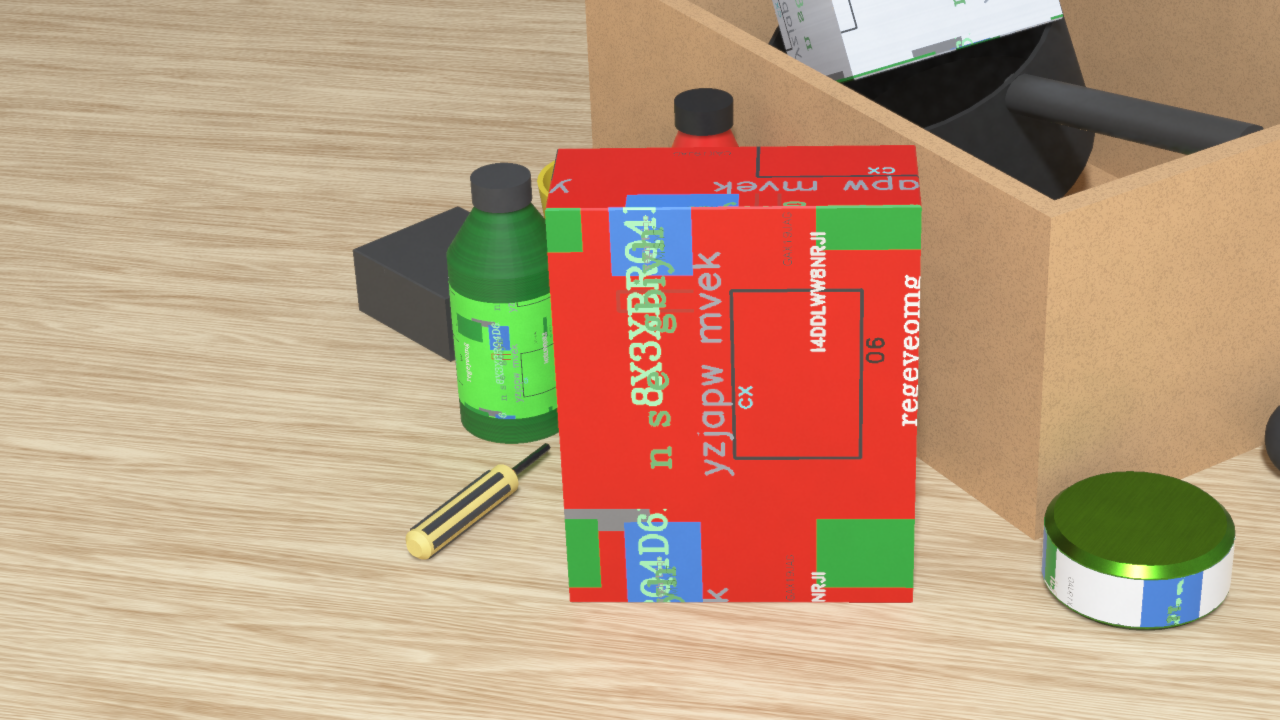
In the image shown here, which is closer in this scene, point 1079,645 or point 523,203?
point 1079,645

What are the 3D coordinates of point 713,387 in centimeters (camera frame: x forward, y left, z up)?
(105.8, -3.2, -1.2)

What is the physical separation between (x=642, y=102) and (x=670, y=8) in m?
0.074

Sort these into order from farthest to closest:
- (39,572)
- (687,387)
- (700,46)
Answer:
(700,46), (39,572), (687,387)

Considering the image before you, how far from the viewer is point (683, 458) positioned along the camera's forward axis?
1.077 meters

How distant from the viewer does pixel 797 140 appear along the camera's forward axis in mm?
1225

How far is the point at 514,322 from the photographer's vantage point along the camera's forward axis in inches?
47.51

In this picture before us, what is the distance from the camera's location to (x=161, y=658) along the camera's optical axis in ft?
3.592

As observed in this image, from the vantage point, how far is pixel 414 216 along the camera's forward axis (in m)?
1.472

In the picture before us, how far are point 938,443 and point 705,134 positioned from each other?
193mm

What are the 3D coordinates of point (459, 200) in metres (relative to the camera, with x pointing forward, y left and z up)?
(1.489, 0.110, 0.097)

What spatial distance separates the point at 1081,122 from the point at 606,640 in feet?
1.232

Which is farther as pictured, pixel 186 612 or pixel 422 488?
pixel 422 488

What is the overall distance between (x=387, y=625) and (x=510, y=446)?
159 mm

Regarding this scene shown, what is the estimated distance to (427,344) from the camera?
132.7 cm

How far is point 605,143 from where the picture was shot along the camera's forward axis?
1.406 meters

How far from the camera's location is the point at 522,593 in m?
1.128
